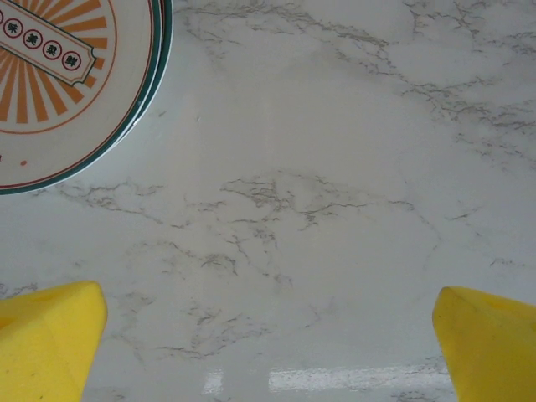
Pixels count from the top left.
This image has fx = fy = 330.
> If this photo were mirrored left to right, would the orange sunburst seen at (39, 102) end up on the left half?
no
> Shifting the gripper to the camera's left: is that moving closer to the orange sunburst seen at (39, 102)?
yes
